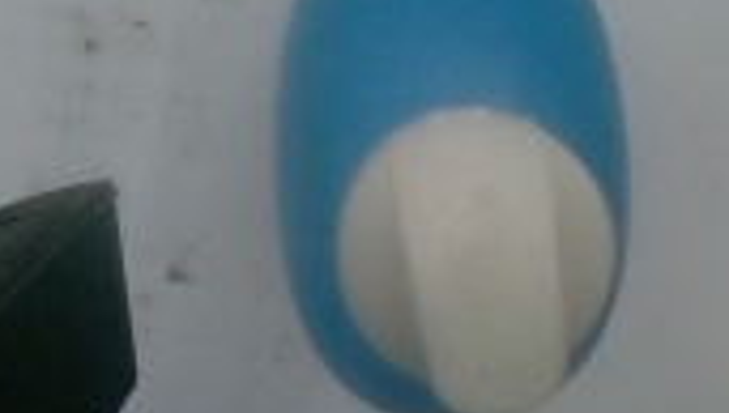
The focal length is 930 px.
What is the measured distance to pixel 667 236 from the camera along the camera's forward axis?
29.9 cm

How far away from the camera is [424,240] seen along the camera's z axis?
10.2cm

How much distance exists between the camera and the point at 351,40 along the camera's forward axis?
13.1 centimetres

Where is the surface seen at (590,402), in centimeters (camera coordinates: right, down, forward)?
(7.7, 6.6, 31.0)

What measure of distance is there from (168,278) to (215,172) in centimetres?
3.8

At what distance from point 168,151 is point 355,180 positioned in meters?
0.192

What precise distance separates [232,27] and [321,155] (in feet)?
0.571

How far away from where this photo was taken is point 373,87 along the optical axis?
0.123 m

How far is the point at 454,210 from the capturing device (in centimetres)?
10.3

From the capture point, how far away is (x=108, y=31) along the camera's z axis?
0.290m

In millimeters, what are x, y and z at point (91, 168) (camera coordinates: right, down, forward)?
(-85, -12, 298)

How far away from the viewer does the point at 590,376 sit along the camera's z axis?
309 millimetres

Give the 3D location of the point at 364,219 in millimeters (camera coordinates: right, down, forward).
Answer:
(0, 1, 110)

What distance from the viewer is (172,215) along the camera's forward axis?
30.1 cm

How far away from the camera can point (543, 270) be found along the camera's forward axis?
101 mm
